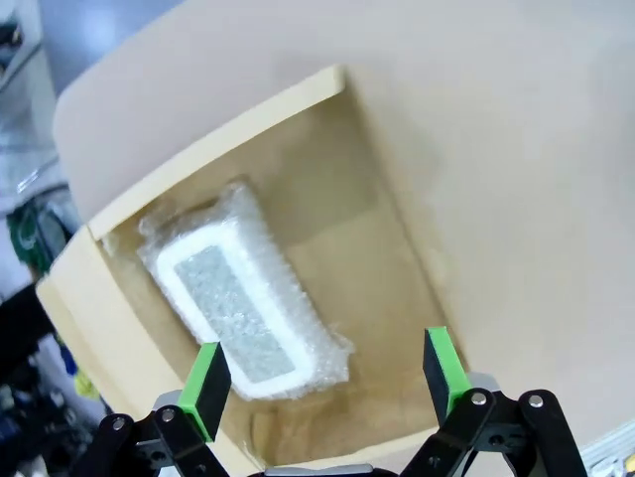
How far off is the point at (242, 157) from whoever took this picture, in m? 0.264 m
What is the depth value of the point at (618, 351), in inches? 11.0 in
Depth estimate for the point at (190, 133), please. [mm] 266 mm
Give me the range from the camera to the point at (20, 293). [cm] 101.5 cm
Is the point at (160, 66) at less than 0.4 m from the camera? yes
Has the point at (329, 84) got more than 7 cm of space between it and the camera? yes
